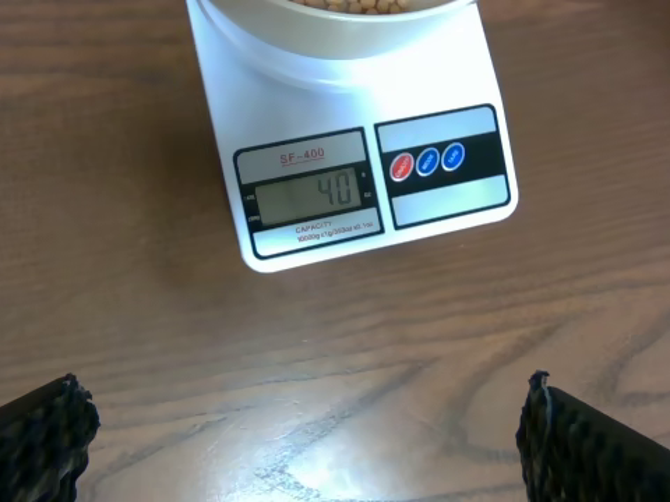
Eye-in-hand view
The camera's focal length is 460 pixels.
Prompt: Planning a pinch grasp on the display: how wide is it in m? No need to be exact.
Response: 0.02

